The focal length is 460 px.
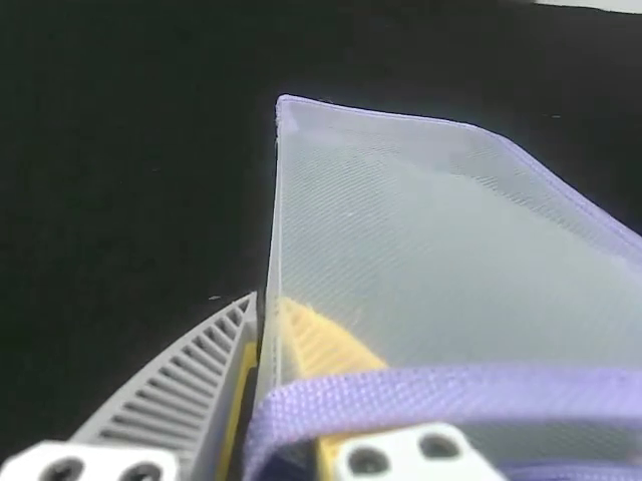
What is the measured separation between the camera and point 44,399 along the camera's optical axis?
189 millimetres

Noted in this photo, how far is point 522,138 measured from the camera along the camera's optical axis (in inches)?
10.62

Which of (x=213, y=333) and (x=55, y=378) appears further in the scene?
(x=55, y=378)

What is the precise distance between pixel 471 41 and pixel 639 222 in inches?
6.00

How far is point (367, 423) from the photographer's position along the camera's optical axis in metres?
0.077

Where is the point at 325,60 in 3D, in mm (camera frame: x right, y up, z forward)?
(10, 108, 283)

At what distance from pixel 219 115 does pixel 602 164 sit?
231mm

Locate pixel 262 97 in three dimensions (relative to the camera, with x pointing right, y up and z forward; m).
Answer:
(-0.028, 0.079, 0.265)

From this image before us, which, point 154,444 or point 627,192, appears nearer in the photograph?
point 154,444

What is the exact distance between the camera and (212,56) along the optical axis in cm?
27.3

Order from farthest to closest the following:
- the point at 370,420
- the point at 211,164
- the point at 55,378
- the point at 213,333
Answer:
the point at 211,164 > the point at 55,378 > the point at 213,333 > the point at 370,420

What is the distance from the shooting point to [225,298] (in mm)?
214

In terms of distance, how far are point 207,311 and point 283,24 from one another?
189mm

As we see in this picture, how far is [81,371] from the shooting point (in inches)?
7.66

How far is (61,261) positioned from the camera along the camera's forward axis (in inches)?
8.35

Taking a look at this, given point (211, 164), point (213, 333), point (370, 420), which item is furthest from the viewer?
point (211, 164)

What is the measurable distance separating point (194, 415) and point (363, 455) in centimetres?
3.5

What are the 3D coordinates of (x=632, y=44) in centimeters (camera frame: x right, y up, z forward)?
(21.3, 12.5, 29.9)

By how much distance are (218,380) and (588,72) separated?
1.047 ft

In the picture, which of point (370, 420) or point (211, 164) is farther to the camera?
point (211, 164)

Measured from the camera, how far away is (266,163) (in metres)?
0.244

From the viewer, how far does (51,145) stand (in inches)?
9.28

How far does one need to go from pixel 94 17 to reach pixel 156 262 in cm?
16.3
